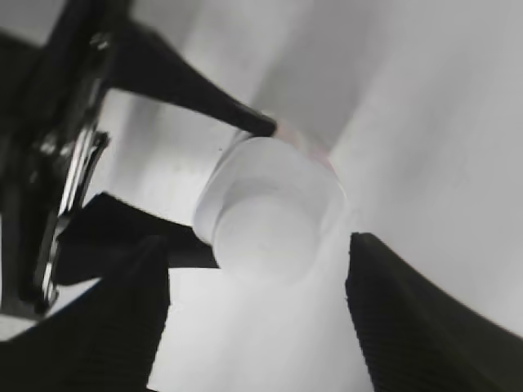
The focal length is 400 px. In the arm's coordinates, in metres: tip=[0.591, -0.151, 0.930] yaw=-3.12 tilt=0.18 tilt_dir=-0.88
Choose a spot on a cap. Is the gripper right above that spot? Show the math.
Cap: pixel (266, 228)
Where the gripper would land: (265, 233)
Gap right in the picture ~ 0.000 m
Gap up in the picture ~ 0.003 m
Picture right, in the arm's axes = (cos(yaw), sin(yaw)) = (cos(-3.12), sin(-3.12)) = (-1.000, -0.022)
Picture up, in the arm's axes = (-sin(yaw), cos(yaw)) = (0.022, -1.000)
Move = gap right * picture right + gap up * picture up = 0.000 * (-1.000, -0.022) + 0.003 * (0.022, -1.000) = (0.000, -0.003) m
Target = tip + move = (0.591, -0.151) + (0.000, -0.003) = (0.591, -0.154) m
Distance to move = sqrt(0.000**2 + (-0.003)**2) = 0.003 m
Lined up (within 0.02 m)? 0.003 < 0.02, so yes
